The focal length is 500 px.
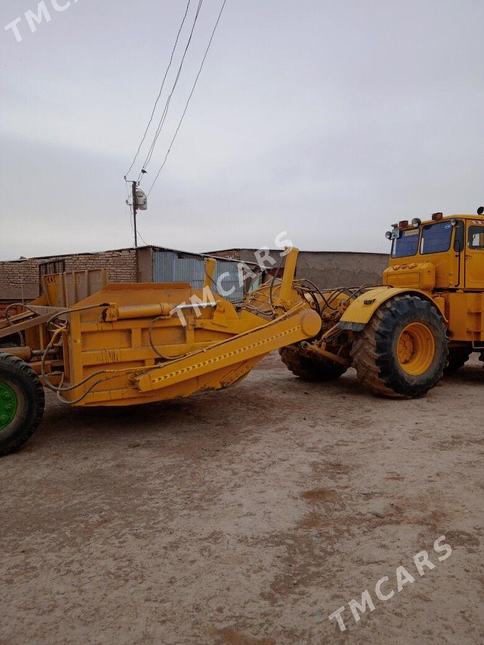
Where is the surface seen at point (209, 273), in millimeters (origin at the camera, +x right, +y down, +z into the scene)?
(-374, -559, 5719)

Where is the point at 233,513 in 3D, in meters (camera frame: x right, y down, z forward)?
(-0.06, 1.25, 3.26)

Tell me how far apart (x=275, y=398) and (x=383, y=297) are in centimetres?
191

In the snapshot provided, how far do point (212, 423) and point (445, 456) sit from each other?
239cm

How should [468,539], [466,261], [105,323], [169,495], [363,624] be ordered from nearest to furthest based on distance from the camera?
[363,624] < [468,539] < [169,495] < [105,323] < [466,261]

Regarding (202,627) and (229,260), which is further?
(229,260)

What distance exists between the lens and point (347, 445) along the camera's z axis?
15.1 ft

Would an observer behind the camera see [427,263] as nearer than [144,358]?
No

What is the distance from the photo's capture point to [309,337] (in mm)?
5934

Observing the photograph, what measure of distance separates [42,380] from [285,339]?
8.58 ft

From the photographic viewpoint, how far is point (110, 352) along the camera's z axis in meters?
4.77

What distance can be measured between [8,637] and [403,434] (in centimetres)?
372

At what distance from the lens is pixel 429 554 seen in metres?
2.68

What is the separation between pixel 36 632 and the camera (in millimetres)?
2176

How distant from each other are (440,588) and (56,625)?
70.8 inches

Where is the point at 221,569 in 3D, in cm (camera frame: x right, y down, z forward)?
(-11, 130, 262)

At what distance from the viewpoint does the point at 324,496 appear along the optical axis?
349 centimetres

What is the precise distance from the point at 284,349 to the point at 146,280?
9.38 m

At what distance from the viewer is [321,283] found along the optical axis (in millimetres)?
20891

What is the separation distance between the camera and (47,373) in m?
4.93

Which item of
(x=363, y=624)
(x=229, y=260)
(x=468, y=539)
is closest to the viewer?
(x=363, y=624)

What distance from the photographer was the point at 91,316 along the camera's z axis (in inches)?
185

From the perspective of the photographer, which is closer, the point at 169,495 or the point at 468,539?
the point at 468,539
